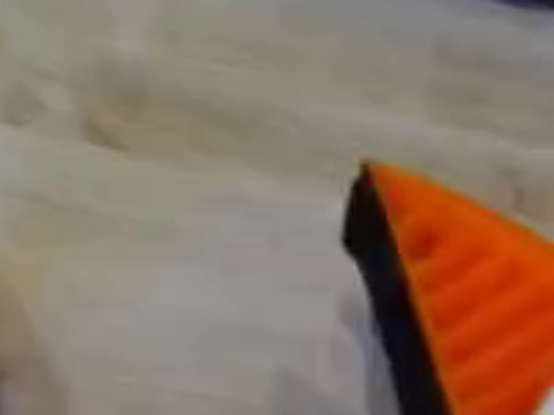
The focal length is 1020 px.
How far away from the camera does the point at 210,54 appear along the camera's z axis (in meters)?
0.445

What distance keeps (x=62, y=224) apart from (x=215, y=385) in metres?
0.086

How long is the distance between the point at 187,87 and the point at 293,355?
0.394ft

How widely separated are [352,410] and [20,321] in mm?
131

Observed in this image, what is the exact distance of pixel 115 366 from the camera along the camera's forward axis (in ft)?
1.264

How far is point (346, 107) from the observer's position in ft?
1.489

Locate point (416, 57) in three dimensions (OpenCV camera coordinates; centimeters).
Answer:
(6.1, -6.8, 47.4)

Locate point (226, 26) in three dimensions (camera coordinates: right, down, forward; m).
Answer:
(-0.022, -0.080, 0.452)

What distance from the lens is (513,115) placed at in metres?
0.477

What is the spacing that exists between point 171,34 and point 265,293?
0.397 feet

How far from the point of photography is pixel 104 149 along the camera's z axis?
41.4 cm

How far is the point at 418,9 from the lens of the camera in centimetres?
48.3

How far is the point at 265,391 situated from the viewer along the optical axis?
0.399 metres

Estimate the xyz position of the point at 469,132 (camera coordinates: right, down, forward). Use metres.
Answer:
(0.082, -0.034, 0.467)

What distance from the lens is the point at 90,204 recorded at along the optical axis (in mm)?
405

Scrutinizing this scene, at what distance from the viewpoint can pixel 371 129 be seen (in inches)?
17.85
